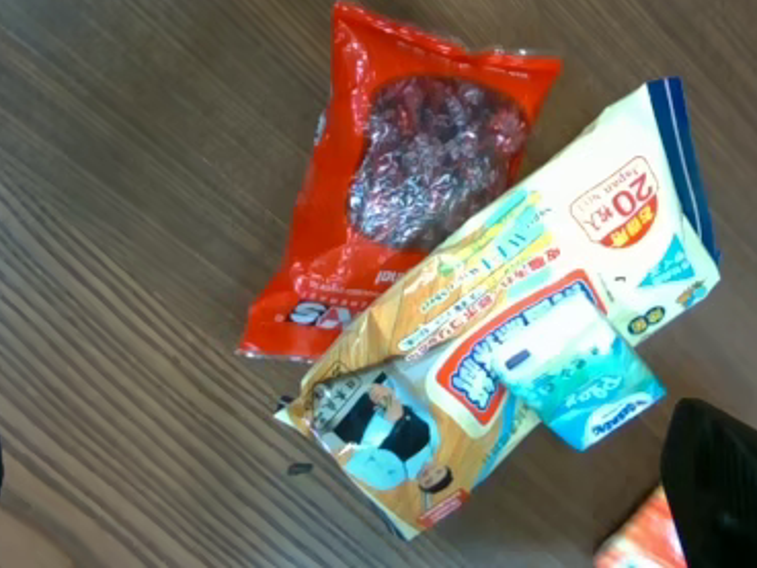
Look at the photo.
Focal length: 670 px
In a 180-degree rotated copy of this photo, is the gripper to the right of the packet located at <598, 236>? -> Yes
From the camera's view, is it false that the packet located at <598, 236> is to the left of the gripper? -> Yes
